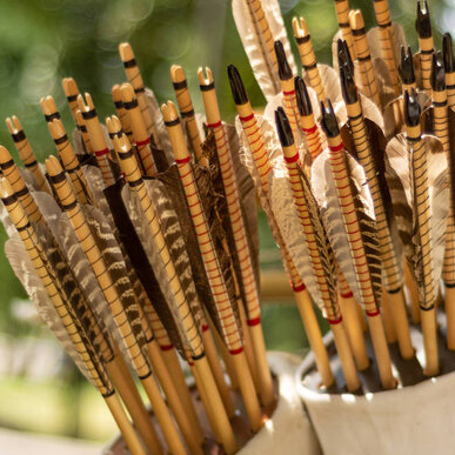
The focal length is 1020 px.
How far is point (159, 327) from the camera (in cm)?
81.3
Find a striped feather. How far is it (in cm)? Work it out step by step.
Pixel: (219, 220)
Edge pixels: (207, 133), (238, 323)
Size in pixels = √((238 − 207)² + (323 − 133)²) = 193 px
Actual size ≈ 14.9 cm
Depth = focal length × actual size ÷ size in pixels = 1020 × 14.9 ÷ 193 = 78.7 cm
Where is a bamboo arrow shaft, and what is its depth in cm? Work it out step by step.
Pixel: (213, 269)
Edge pixels: (166, 105), (258, 427)
Size in pixels = √((258 − 166)² + (427 − 105)²) = 335 px
Actual size ≈ 25.2 cm
Depth = focal length × actual size ÷ size in pixels = 1020 × 25.2 ÷ 335 = 76.7 cm
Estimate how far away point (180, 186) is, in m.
0.749
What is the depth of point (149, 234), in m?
0.730
